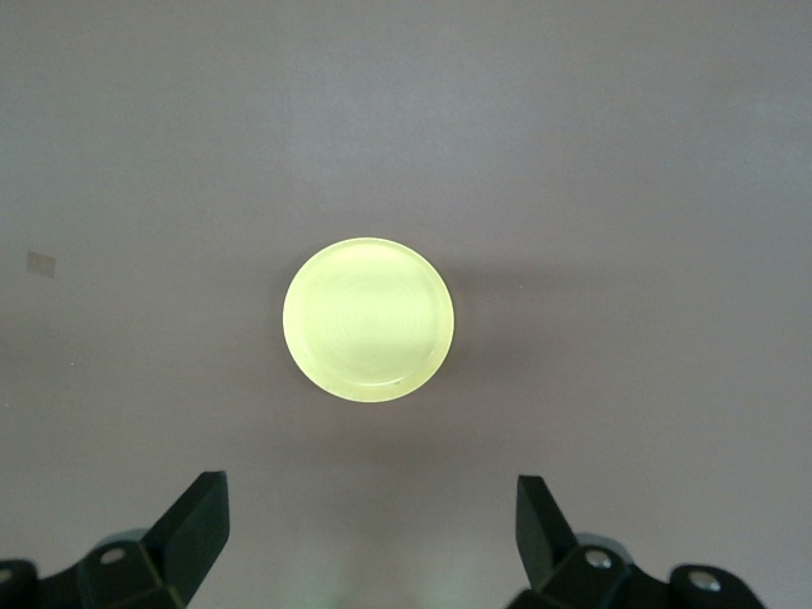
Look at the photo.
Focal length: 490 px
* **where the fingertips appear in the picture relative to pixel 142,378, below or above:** below
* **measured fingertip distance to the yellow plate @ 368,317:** 381mm
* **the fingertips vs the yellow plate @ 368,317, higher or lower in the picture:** lower
